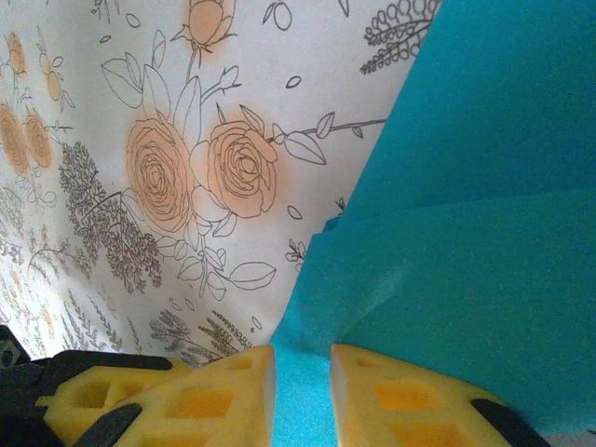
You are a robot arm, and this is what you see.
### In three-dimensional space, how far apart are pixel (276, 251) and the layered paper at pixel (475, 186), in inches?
2.1 in

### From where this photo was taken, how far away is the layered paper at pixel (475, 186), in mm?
58 mm

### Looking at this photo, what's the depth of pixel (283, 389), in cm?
10.2 cm

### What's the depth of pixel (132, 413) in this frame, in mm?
61 mm

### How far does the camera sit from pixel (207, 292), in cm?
12.3 cm

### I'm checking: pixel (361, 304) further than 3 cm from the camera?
yes

